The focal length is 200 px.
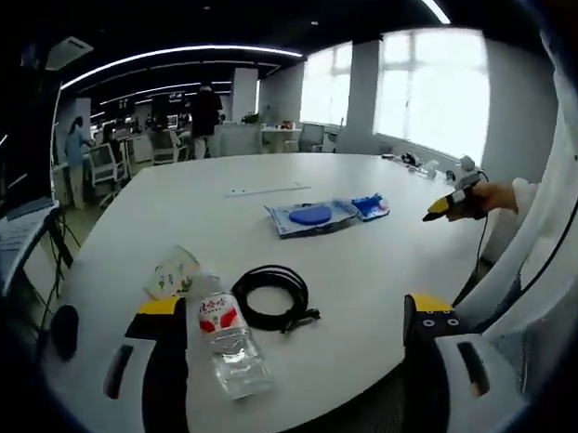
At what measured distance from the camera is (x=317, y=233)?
0.43m

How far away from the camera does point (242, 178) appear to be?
73.0 cm

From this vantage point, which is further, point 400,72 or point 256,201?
point 400,72

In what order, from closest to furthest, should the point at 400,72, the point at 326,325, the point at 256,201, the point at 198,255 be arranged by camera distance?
the point at 326,325, the point at 198,255, the point at 256,201, the point at 400,72

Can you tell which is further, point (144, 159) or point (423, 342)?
point (144, 159)

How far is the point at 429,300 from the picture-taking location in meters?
0.09

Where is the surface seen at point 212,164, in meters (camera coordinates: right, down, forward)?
(-0.396, -0.268, 0.932)

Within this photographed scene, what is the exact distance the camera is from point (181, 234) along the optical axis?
38.9cm

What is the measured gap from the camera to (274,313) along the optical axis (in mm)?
247

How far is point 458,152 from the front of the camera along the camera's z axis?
5.043 ft

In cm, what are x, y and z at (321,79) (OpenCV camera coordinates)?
(68.2, -300.8, 350.7)

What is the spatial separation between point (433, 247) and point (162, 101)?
3764 mm

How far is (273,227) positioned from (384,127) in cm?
284.6

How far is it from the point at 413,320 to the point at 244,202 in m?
0.52

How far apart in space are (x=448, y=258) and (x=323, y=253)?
315mm

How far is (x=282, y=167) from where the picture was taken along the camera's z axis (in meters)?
0.90

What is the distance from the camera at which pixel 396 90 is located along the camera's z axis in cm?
205.4

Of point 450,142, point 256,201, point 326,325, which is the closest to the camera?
point 326,325

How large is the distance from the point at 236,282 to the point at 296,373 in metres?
0.17

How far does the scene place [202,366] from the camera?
16.2 centimetres

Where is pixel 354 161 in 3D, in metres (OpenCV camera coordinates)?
(0.423, -0.357, 1.186)

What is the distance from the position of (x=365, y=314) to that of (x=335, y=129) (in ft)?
11.94

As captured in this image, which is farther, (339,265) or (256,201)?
(256,201)
